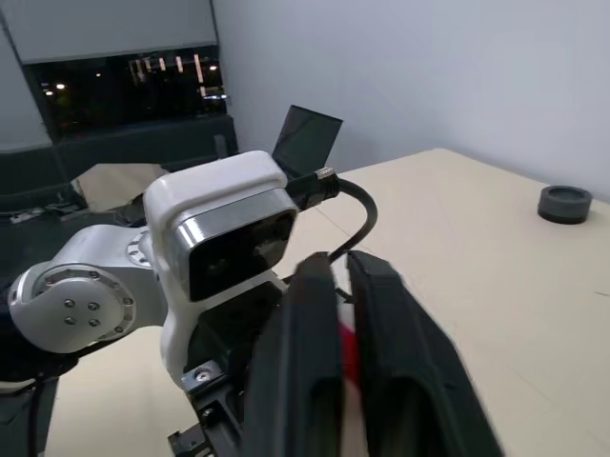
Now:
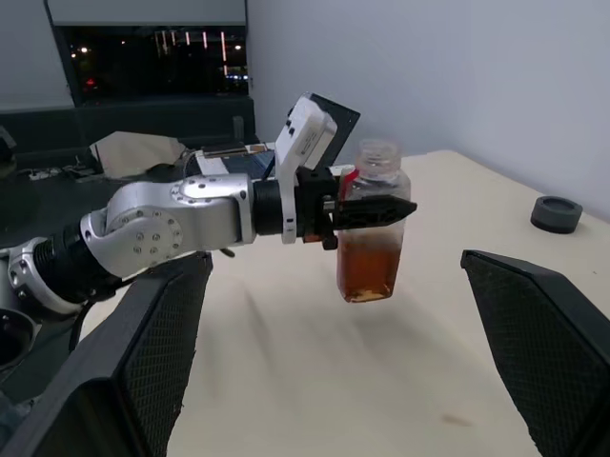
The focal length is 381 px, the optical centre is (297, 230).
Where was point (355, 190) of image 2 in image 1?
moved
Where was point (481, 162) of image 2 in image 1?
[474, 157]
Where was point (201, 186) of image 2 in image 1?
moved
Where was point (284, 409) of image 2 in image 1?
out of view
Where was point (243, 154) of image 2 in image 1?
hidden
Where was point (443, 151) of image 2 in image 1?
[433, 150]
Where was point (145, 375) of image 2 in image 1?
on the gripper
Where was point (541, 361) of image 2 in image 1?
on the gripper
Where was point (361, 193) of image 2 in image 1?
moved
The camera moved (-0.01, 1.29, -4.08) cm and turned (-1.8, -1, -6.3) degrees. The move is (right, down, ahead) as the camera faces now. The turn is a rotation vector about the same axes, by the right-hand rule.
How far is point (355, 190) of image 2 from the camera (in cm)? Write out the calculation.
Match in image 1: it moved, so can't triangulate
Depth ≈ 30.6 cm
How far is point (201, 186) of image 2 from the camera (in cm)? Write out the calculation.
Match in image 1: it moved, so can't triangulate
Depth ≈ 30.3 cm
